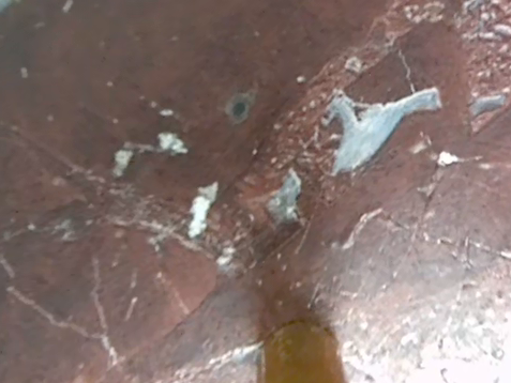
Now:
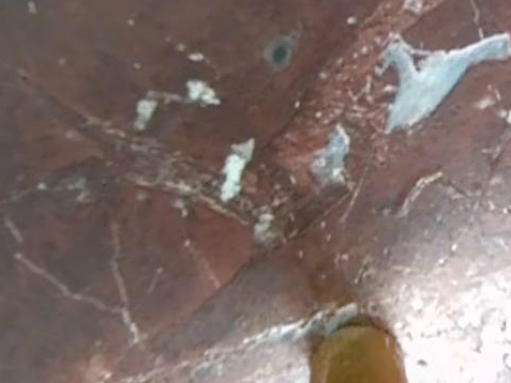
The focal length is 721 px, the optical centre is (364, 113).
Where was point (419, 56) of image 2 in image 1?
[359, 108]
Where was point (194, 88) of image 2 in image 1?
[165, 139]
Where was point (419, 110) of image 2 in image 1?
[361, 155]
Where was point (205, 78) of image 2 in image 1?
[174, 130]
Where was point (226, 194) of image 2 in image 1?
[193, 231]
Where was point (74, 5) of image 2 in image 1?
[60, 70]
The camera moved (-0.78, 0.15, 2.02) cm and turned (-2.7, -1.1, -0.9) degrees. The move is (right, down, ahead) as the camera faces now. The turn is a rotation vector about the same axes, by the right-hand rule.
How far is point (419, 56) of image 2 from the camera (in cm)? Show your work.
Same point in image 1: (359, 108)
Lens distortion: small
Without the rotation = (359, 108) rotated by (2.7, 1.1, 0.9) degrees = (373, 74)
Disparity in x = 373 - 419 = -46 px
Pixels from centre = 373 - 364 = 9 px
Depth = (focal length * move right - pixels from centre * move ahead) / disparity = (721 * (-0.78) - 9 * 2.02) / (-46) = (-562.38 - 18.18) / (-46) = -580.56 / (-46) = 12.6 cm
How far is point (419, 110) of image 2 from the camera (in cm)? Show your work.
Same point in image 1: (361, 155)
Lens distortion: small
Without the rotation = (361, 155) rotated by (2.7, 1.1, 0.9) degrees = (374, 121)
Disparity in x = 374 - 419 = -45 px
Pixels from centre = 374 - 364 = 10 px
Depth = (focal length * move right - pixels from centre * move ahead) / disparity = (721 * (-0.78) - 10 * 2.02) / (-45) = (-562.38 - 20.2) / (-45) = -582.58 / (-45) = 12.9 cm
